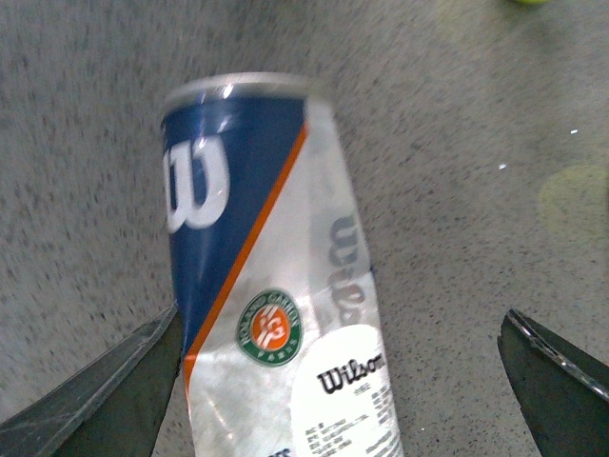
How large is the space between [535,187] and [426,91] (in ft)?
0.357

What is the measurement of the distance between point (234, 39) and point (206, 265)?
151 mm

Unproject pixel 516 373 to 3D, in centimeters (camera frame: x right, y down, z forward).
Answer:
(5.2, 3.4, 9.2)

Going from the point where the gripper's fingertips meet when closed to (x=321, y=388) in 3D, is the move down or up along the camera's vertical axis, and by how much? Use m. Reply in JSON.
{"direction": "down", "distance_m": 0.032}

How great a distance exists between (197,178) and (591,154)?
0.324m

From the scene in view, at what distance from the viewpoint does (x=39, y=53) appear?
0.173 m

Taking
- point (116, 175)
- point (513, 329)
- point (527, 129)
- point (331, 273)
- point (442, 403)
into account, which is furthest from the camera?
point (527, 129)

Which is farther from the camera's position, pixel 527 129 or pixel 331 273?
pixel 527 129

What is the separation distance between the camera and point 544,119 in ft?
0.952

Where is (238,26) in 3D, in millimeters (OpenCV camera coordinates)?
(-38, -117, 212)

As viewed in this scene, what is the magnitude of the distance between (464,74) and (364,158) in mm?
110

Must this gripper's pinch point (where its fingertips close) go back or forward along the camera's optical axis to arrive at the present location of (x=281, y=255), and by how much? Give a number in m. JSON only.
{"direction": "forward", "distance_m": 0.030}

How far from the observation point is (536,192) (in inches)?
10.86

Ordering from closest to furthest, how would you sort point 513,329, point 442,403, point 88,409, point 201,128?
point 88,409 < point 513,329 < point 201,128 < point 442,403

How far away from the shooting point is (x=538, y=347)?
83 millimetres

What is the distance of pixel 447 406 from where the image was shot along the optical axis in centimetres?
22.6

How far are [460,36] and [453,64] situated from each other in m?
0.025

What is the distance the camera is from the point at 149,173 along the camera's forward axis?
0.183 metres

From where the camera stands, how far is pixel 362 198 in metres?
0.227

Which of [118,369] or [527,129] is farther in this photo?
[527,129]

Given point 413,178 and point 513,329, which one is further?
point 413,178

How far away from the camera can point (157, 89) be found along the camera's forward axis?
0.621 ft

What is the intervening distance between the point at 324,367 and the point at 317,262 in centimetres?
3.7

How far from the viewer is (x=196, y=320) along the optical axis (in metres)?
0.114

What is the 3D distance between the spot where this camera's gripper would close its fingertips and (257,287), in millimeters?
34

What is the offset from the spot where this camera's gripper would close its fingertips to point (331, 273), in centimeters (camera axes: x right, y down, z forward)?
(0.2, -0.7, 4.4)

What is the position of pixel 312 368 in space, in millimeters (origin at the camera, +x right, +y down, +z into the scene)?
(3, 47, 131)
